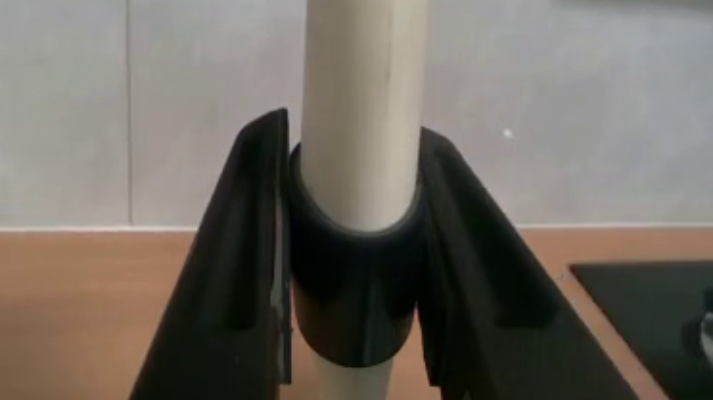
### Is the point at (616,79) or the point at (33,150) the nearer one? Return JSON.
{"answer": "point at (33,150)"}

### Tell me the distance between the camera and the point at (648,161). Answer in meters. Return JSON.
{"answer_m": 0.819}

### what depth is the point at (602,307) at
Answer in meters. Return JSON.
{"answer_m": 0.706}

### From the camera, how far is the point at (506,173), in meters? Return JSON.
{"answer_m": 0.793}

